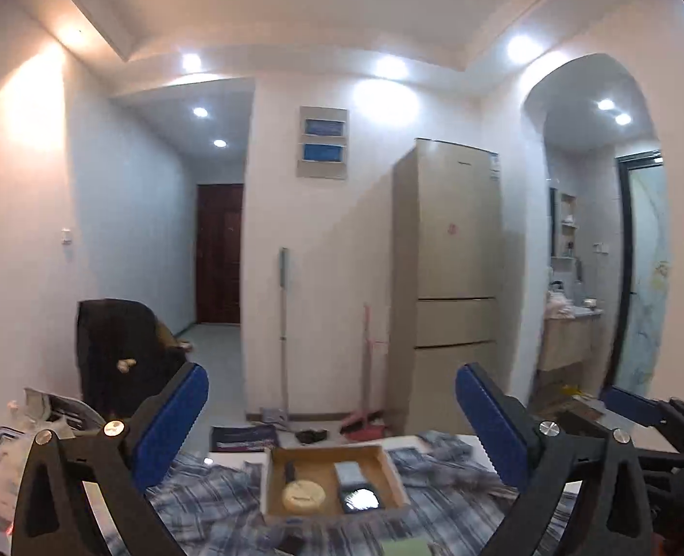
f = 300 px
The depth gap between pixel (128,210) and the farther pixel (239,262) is 6.7ft.
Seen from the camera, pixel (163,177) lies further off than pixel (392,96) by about 3.4ft.
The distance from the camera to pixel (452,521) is 1.2ft.
